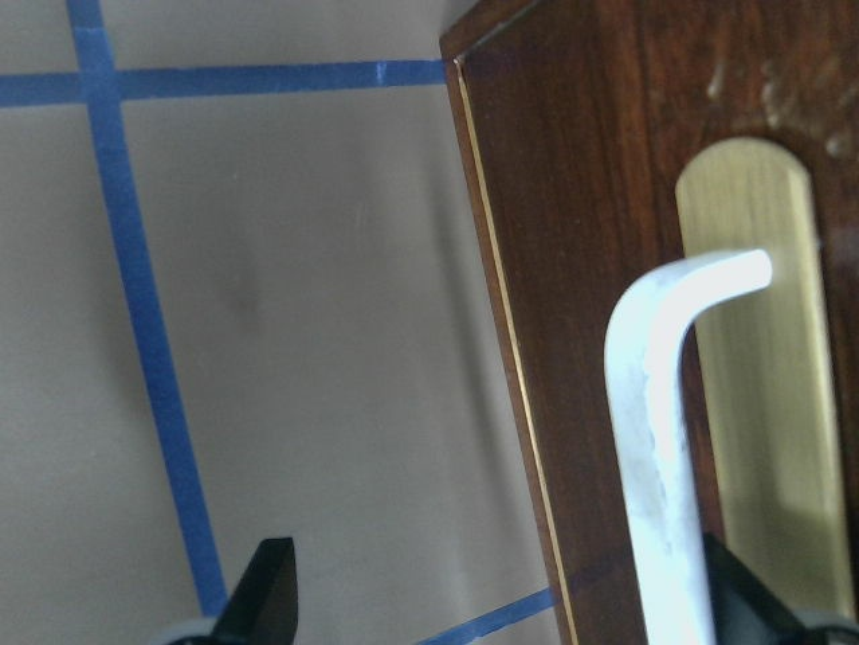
right of the claw: the brass plate at pixel [744, 194]? Answer: yes
how far is the hand from the white bent handle at pixel [654, 315] at the finger tips
No need to be exact. Answer: ~3 inches
Seen from my wrist camera, is the brass plate at pixel [744, 194] above or below my line, and how far? No need to be exact. Answer: up: 3 inches
